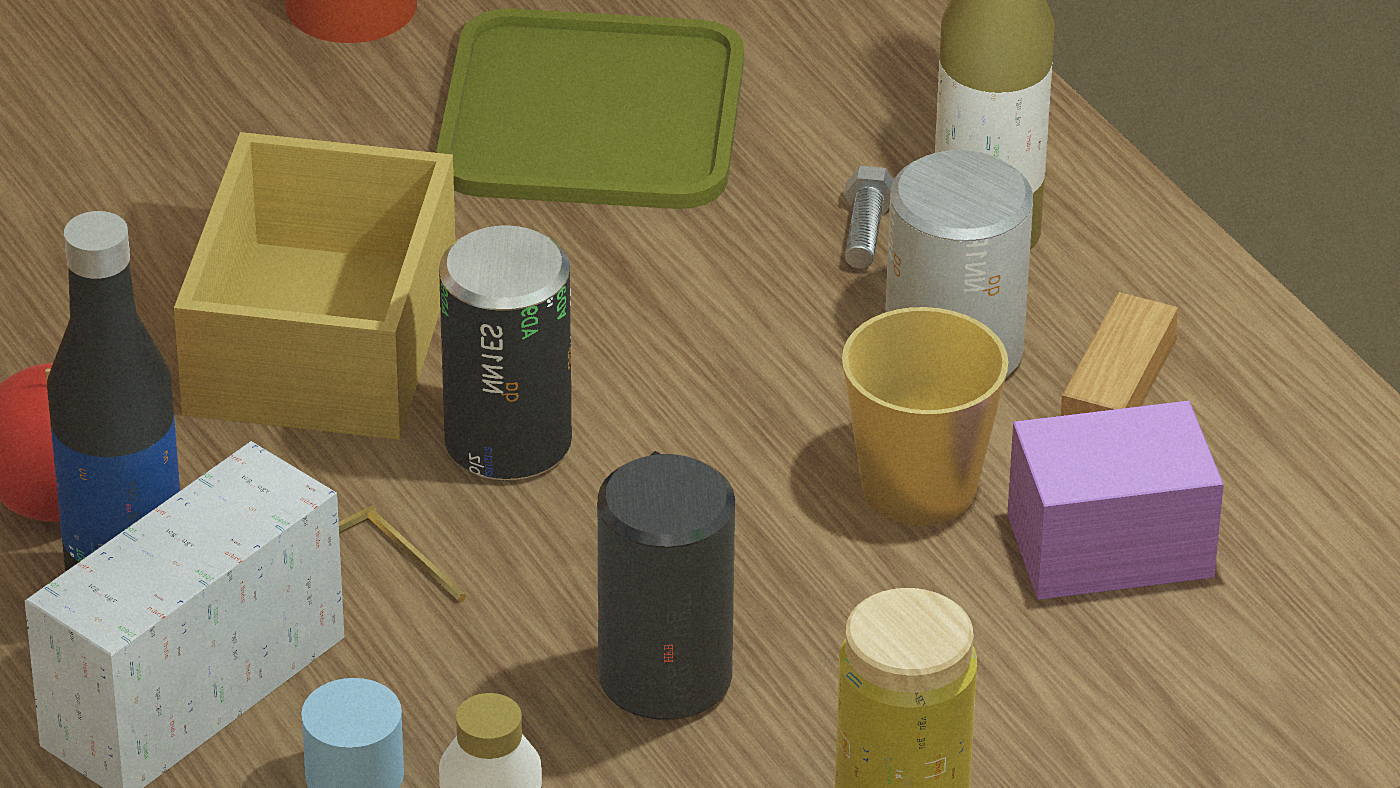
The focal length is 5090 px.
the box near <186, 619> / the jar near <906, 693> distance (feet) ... 1
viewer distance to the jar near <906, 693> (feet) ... 8
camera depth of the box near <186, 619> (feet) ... 8
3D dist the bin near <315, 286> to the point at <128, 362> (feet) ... 1
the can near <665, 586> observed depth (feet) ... 8
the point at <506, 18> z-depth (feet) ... 10
